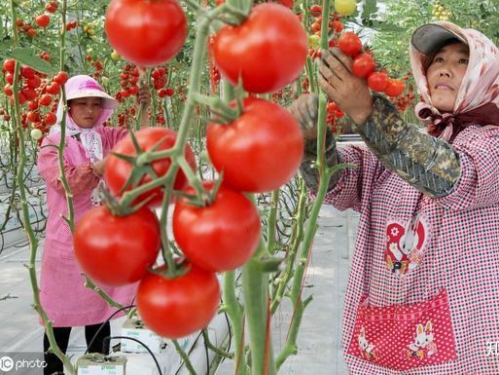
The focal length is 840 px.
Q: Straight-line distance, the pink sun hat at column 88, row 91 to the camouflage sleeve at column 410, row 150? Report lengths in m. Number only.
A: 1.88
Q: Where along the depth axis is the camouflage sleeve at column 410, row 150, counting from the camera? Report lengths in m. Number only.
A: 1.97
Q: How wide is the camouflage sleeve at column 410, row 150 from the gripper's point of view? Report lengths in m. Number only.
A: 0.12
